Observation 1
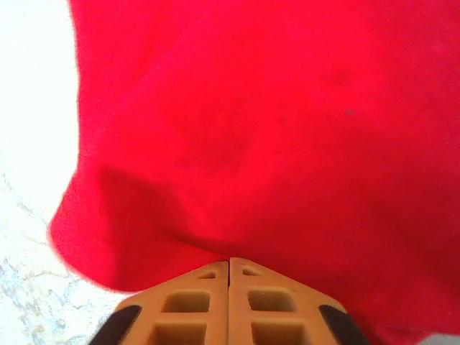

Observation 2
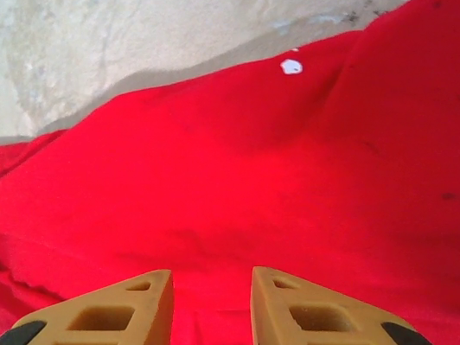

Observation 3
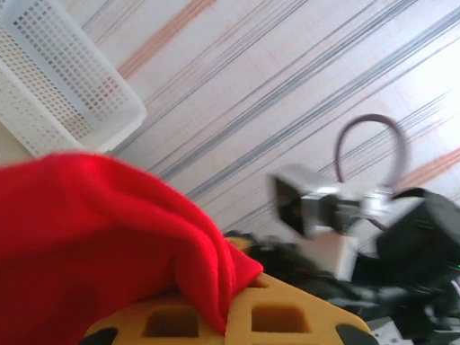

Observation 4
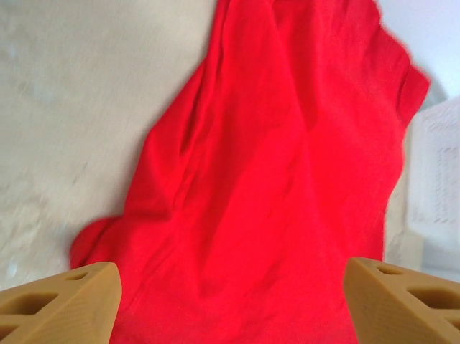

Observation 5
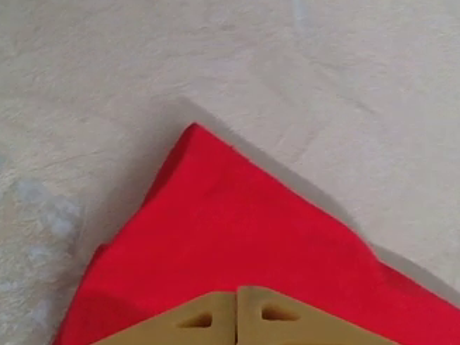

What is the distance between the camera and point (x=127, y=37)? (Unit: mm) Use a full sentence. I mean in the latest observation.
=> The estimated depth of point (x=127, y=37) from the camera is 158 mm.
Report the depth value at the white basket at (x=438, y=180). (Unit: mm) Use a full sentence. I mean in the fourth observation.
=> Relative to the camera, the white basket at (x=438, y=180) sits at a depth of 562 mm.
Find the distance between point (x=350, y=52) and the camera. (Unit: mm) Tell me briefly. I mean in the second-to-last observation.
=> Point (x=350, y=52) lies at roughly 443 mm from the camera.
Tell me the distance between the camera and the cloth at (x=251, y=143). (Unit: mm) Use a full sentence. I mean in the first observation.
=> The image puts the cloth at (x=251, y=143) at a depth of 88 mm.
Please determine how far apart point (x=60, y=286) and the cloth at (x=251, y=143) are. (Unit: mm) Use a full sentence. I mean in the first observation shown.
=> Measured point to point, point (x=60, y=286) and the cloth at (x=251, y=143) are 117 mm apart.
